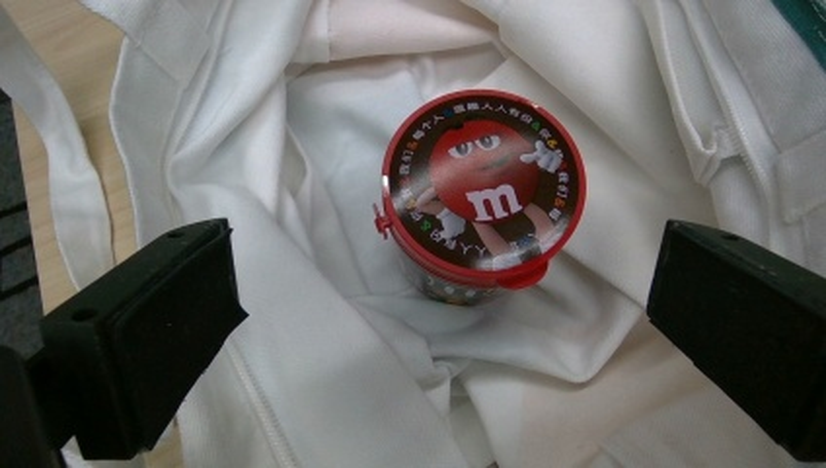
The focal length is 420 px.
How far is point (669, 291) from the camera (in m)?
0.087
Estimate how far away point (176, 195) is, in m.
0.159
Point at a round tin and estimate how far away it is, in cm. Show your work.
Position in the image: (484, 172)
Edges: (394, 139), (556, 250)
Size in the image = sqrt((556 - 394)^2 + (250 - 139)^2) = 196 px
Actual size ≈ 6.1 cm
Depth = focal length * actual size / size in the image = 420 * 6.1 / 196 = 13.1 cm
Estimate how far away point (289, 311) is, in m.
0.145
